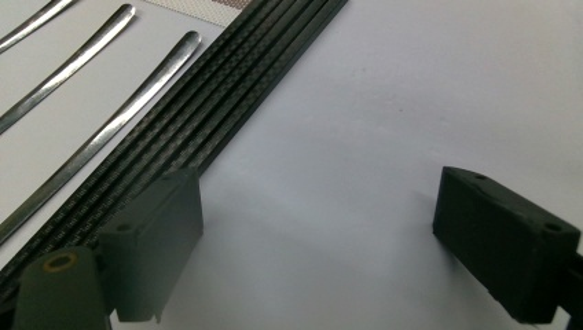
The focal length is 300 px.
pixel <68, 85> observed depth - 0.134 meters
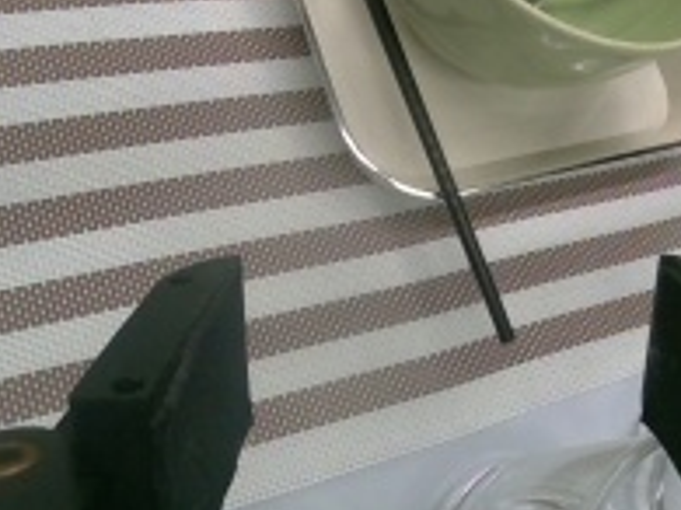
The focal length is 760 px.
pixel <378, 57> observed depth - 0.250 meters
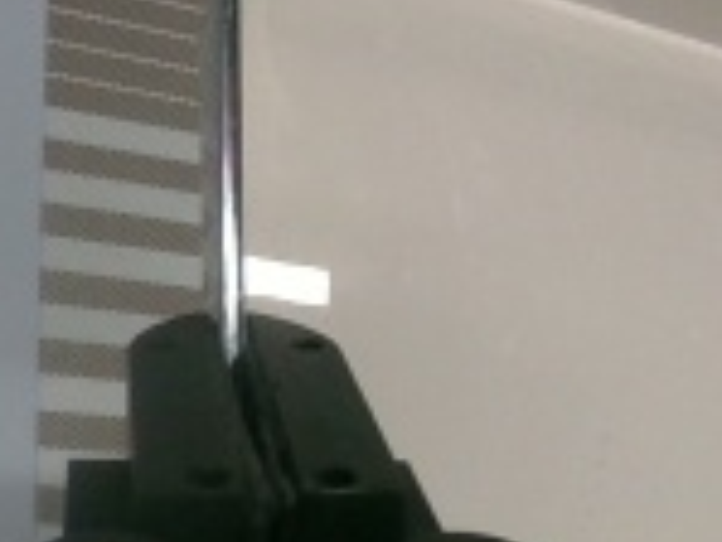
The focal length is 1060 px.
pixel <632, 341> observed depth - 0.208 meters
